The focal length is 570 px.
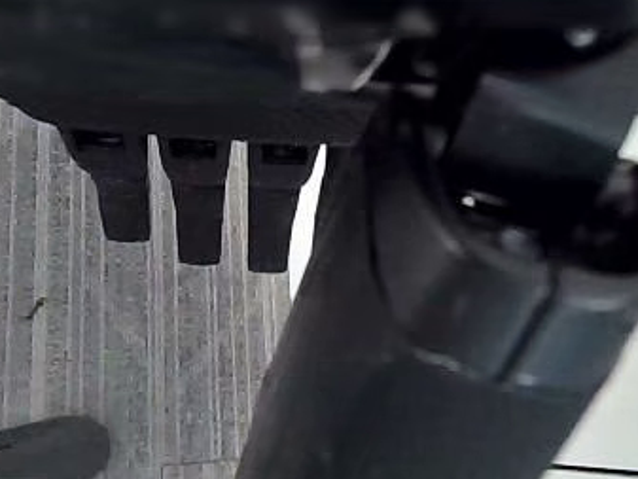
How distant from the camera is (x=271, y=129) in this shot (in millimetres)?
93

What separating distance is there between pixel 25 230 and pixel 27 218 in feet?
0.039

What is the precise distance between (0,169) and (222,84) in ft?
1.945

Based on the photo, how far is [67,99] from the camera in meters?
0.080

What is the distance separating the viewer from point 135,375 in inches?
22.54

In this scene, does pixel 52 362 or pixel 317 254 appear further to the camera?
pixel 52 362

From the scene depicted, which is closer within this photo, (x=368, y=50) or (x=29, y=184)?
(x=368, y=50)

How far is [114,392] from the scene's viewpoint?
22.18 inches

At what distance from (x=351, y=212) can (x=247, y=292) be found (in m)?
0.584

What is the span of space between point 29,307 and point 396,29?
0.582 m

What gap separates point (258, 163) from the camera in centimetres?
12.4

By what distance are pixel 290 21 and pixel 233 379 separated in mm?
592

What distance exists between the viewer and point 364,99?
7.2cm

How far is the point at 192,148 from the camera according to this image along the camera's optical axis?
116 millimetres

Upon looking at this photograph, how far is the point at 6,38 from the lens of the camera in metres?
0.053

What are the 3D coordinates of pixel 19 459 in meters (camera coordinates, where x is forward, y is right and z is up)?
(0.508, -0.277, -0.203)

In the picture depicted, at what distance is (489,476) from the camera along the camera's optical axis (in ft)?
0.191

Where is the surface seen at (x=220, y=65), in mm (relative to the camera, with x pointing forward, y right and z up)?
(57, -10, 17)

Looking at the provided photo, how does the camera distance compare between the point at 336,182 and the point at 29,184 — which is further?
the point at 29,184

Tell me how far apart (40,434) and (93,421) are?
49 mm

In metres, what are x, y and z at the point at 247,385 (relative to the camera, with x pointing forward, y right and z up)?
(0.616, -0.080, -0.159)
